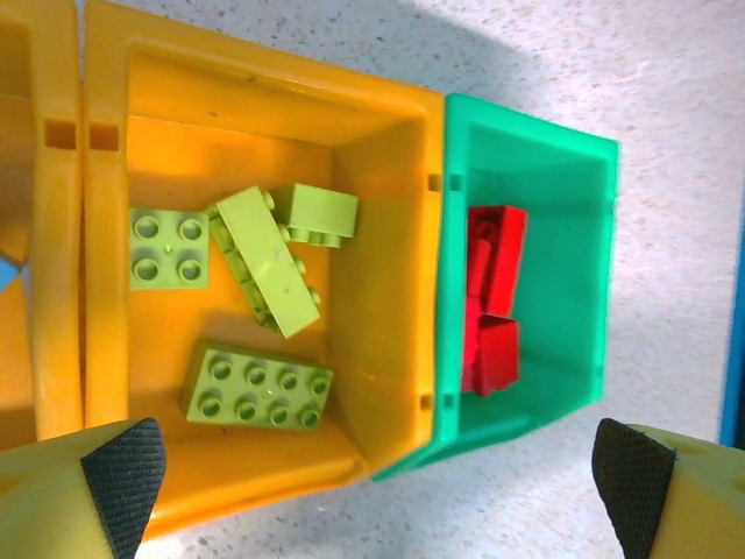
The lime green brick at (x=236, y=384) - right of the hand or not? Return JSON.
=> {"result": false}
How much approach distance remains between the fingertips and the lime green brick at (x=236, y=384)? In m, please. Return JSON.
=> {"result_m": 0.087}
